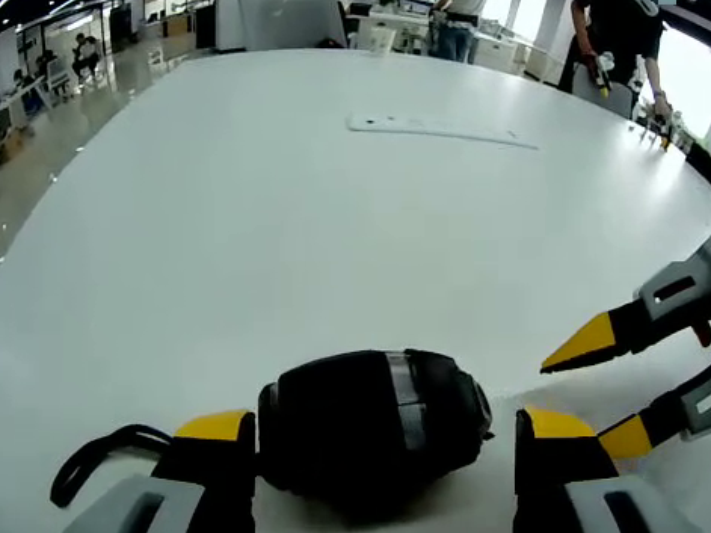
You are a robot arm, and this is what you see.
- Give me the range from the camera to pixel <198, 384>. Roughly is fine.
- 7 inches
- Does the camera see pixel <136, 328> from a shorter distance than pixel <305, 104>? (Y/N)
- Y
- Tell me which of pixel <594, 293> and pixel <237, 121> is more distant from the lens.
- pixel <237, 121>
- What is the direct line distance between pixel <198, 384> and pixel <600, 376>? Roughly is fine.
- 11 inches
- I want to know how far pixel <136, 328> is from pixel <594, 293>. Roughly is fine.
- 15 inches
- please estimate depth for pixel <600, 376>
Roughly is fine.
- 7 inches
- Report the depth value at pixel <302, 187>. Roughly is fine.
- 12 inches
